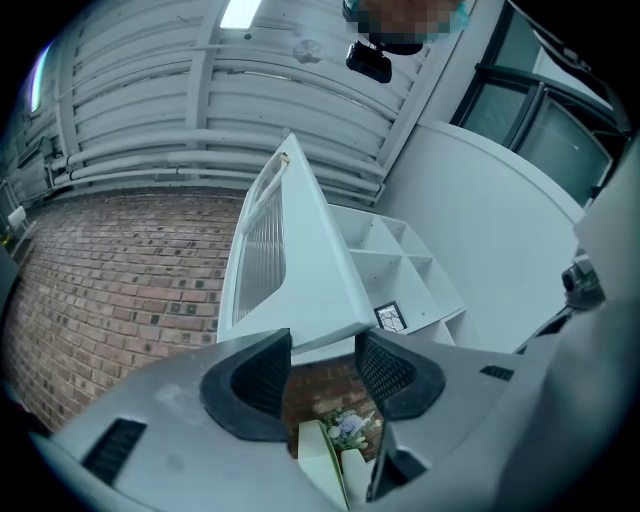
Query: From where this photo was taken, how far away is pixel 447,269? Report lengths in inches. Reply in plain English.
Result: Pixel 447,269 has a depth from the camera of 38.1 inches.
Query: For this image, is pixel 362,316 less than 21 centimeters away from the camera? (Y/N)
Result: Y.
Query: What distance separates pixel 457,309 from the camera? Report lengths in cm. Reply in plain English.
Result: Seen from the camera, pixel 457,309 lies at a depth of 56.0 centimeters.
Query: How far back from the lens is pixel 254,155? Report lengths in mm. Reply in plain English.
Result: Looking through the camera, pixel 254,155 is about 944 millimeters away.
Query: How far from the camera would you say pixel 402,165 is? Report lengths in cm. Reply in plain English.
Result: Looking through the camera, pixel 402,165 is about 133.7 centimeters away.
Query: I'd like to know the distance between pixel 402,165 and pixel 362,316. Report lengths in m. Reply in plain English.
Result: Measured in 3D, the distance from pixel 402,165 to pixel 362,316 is 1.781 meters.
